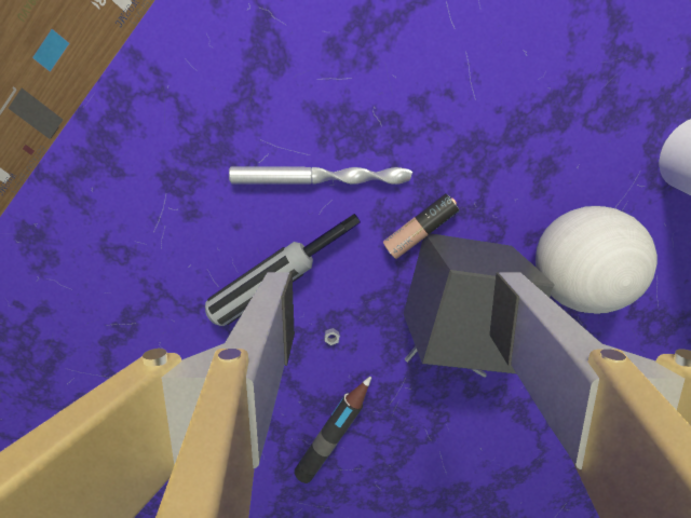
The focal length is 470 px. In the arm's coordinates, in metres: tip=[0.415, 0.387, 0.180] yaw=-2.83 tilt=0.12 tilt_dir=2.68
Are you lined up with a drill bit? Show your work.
Drill bit: pixel (313, 175)
Spot straight below the gripper: (351, 187)
Gap right in the image ≈ -0.023 m
Gap up in the image ≈ 0.010 m
Image right, in the arm's axes = (cos(yaw), sin(yaw)) = (cos(-2.83), sin(-2.83)) = (-0.952, -0.307)
Image up, in the arm's axes = (-sin(yaw), cos(yaw)) = (0.307, -0.952)
Move = gap right · image right + gap up · image up = -0.023 · (-0.952, -0.307) + 0.010 · (0.307, -0.952) = (0.025, -0.002) m
Target = tip + move = (0.415, 0.387) + (0.025, -0.002) = (0.440, 0.385) m
Length of the move = √(0.025² + (-0.002)²) = 0.025 m
Lined up (within 0.02 m)? 0.025 ≥ 0.02, so no
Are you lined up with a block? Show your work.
Block: pixel (461, 300)
Spot straight below the gripper: (351, 187)
Gap right in the image ≈ 0.056 m
Gap up in the image ≈ -0.049 m
Image right, in the arm's axes = (cos(yaw), sin(yaw)) = (cos(-2.83), sin(-2.83)) = (-0.952, -0.307)
Image up, in the arm's axes = (-sin(yaw), cos(yaw)) = (0.307, -0.952)
Move = gap right · image right + gap up · image up = 0.056 · (-0.952, -0.307) + (-0.049) · (0.307, -0.952) = (-0.068, 0.029) m
Target = tip + move = (0.415, 0.387) + (-0.068, 0.029) = (0.347, 0.416) m
Length of the move = √((-0.068)² + 0.029²) = 0.074 m
Lined up (within 0.02 m)? 0.074 ≥ 0.02, so no
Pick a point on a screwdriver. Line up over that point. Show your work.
Screwdriver: pixel (280, 260)
Spot straight below the gripper: (351, 187)
Gap right in the image ≈ -0.045 m
Gap up in the image ≈ -0.040 m
Image right, in the arm's axes = (cos(yaw), sin(yaw)) = (cos(-2.83), sin(-2.83)) = (-0.952, -0.307)
Image up, in the arm's axes = (-sin(yaw), cos(yaw)) = (0.307, -0.952)
Move = gap right · image right + gap up · image up = -0.045 · (-0.952, -0.307) + (-0.040) · (0.307, -0.952) = (0.031, 0.052) m
Target = tip + move = (0.415, 0.387) + (0.031, 0.052) = (0.446, 0.439) m
Length of the move = √(0.031² + 0.052²) = 0.061 m
Already lined up (within 0.02 m)? 0.061 ≥ 0.02, so no
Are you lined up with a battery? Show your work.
Battery: pixel (421, 226)
Spot straight below the gripper: (351, 187)
Gap right in the image ≈ 0.042 m
Gap up in the image ≈ -0.022 m
Image right, in the arm's axes = (cos(yaw), sin(yaw)) = (cos(-2.83), sin(-2.83)) = (-0.952, -0.307)
Image up, in the arm's axes = (-sin(yaw), cos(yaw)) = (0.307, -0.952)
Move = gap right · image right + gap up · image up = 0.042 · (-0.952, -0.307) + (-0.022) · (0.307, -0.952) = (-0.047, 0.008) m
Target = tip + move = (0.415, 0.387) + (-0.047, 0.008) = (0.368, 0.395) m
Length of the move = √((-0.047)² + 0.008²) = 0.048 m
Lined up (within 0.02 m)? 0.048 ≥ 0.02, so no
